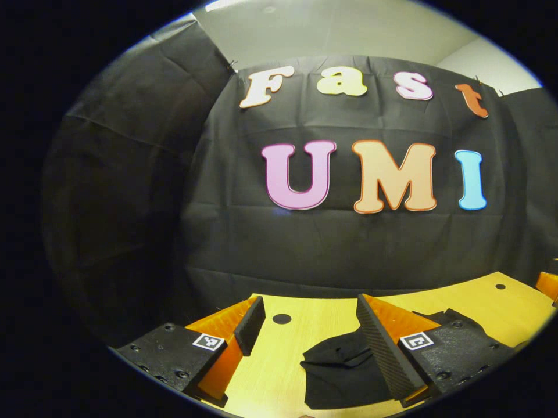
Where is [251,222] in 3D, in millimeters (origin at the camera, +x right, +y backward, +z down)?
(-112, -731, 61)

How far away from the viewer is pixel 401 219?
1.794 ft

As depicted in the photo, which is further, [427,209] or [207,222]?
[207,222]

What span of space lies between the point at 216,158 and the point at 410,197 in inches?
33.27

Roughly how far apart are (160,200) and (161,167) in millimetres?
143

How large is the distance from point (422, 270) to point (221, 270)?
0.850m

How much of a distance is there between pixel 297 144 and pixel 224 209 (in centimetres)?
43.3

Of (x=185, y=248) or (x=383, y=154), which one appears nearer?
(x=383, y=154)

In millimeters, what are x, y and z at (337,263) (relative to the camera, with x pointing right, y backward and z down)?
(212, -628, 230)

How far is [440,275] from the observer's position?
0.487m

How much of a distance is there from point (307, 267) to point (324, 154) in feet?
1.595

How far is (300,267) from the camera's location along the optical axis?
673 millimetres

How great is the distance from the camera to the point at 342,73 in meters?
0.623

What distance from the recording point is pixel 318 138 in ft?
2.125

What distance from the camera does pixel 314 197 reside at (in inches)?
25.56

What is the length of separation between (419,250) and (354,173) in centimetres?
41.6

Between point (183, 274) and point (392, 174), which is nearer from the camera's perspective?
point (392, 174)

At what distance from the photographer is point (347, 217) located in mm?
611

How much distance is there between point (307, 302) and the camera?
0.501 metres

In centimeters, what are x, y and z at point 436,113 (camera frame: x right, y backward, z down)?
(62.5, -45.2, -47.3)

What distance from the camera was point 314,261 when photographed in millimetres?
657
